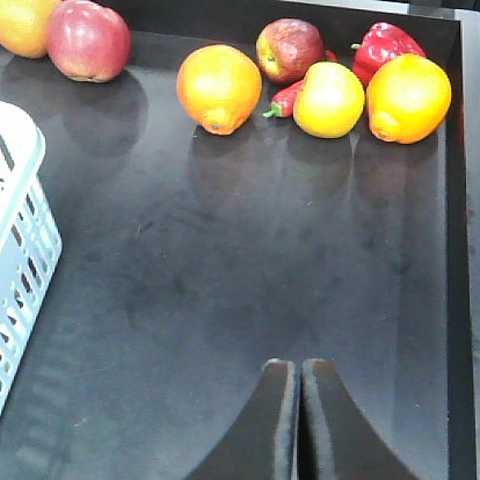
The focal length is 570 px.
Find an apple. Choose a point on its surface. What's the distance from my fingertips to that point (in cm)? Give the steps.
Where the fingertips would meet: at (302, 403), depth: about 12.0 cm
Apple: at (89, 41), depth: about 65.5 cm
Forward = object depth - fingertip depth = 65.5 - 12.0 = 53.5 cm
Right of the fingertips: about -24.1 cm
Down from the fingertips: about -27.9 cm
Straight-line distance = sqrt(forward^2 + right^2 + down^2) = sqrt(53.5^2 + (-24.1)^2 + (-27.9)^2) = 65.0 cm
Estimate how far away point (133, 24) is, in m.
0.78
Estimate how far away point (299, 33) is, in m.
0.68
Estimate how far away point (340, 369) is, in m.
0.51
